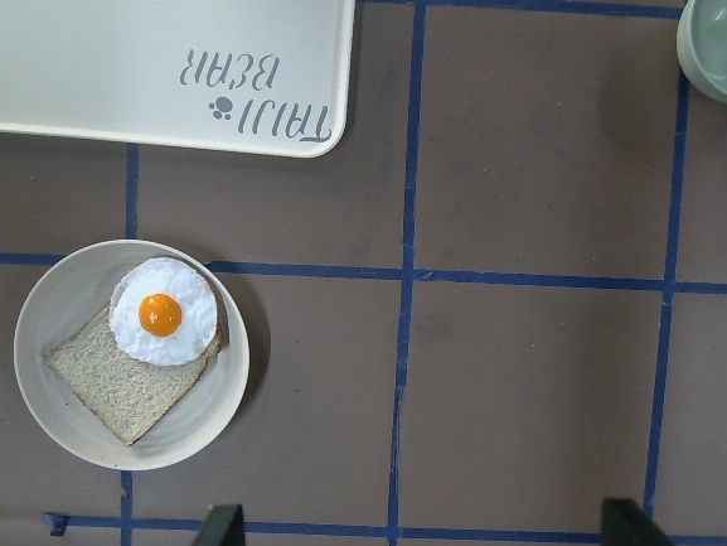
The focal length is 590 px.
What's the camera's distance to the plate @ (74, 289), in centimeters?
50.6

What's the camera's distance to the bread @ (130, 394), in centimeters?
50.9

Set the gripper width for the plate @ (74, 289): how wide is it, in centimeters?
19.8

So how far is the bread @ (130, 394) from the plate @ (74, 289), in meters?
0.102

